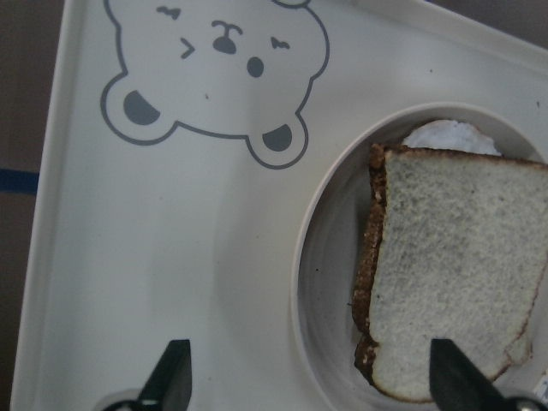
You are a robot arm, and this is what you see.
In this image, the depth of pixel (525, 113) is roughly 0.242 metres.
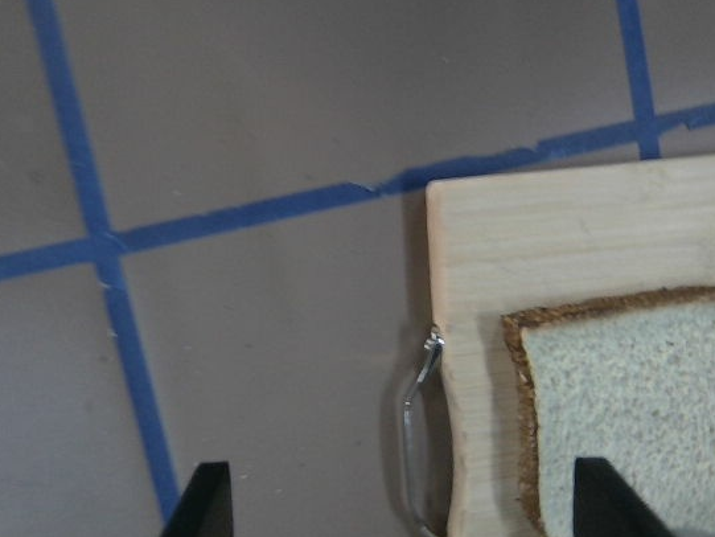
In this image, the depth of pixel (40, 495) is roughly 0.257 metres.
